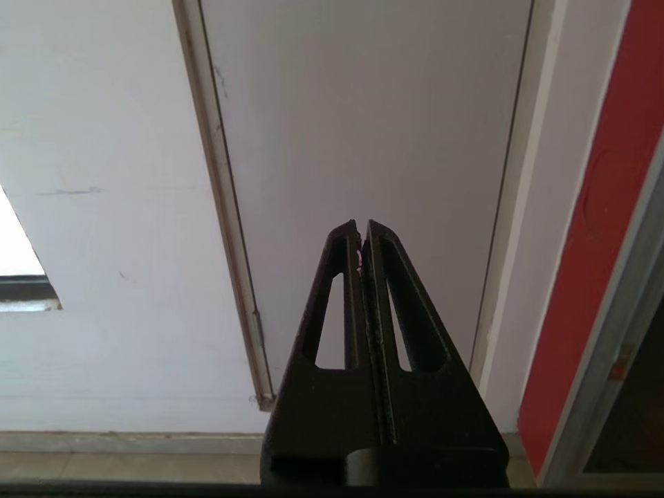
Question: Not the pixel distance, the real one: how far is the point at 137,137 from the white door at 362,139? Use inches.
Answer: Measured point to point, the point at 137,137 and the white door at 362,139 are 15.7in apart.

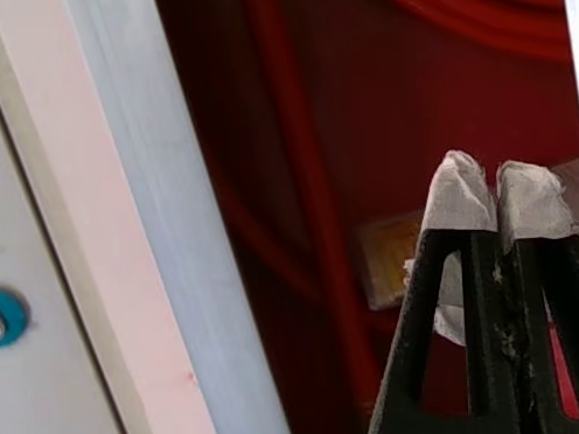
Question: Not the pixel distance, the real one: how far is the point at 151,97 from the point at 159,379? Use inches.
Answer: Measured point to point, the point at 151,97 and the point at 159,379 are 11.9in apart.

